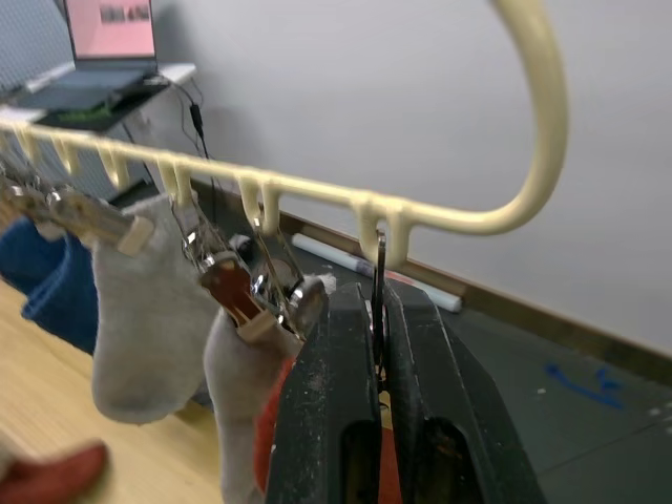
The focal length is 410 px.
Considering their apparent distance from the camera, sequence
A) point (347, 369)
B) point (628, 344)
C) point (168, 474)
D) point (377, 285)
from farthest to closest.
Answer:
1. point (628, 344)
2. point (168, 474)
3. point (377, 285)
4. point (347, 369)

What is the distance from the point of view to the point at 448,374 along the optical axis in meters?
0.07

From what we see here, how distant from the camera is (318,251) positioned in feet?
4.44

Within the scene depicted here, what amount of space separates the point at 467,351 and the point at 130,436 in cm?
35.5

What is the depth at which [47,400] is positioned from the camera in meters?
0.37

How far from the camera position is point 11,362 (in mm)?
410

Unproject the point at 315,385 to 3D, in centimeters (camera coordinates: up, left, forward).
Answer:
(-2.2, 0.3, 6.5)

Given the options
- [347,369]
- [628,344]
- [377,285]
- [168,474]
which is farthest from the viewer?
[628,344]

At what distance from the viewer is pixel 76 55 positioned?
1.15 metres

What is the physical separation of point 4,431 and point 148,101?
799 mm

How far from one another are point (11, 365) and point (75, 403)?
0.10 metres

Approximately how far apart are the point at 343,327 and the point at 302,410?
1.9 cm

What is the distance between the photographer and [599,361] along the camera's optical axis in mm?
1044

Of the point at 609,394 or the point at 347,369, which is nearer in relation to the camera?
the point at 347,369

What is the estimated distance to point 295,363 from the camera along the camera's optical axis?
71 mm

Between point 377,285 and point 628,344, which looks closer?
point 377,285

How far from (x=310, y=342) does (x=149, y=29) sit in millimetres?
1209

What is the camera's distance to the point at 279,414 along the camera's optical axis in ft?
0.21

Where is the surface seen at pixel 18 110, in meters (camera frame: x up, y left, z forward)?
(0.343, 0.790, 1.006)

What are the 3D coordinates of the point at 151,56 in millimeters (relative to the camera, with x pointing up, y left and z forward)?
(498, 479, 1051)

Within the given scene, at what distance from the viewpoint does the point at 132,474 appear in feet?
1.03
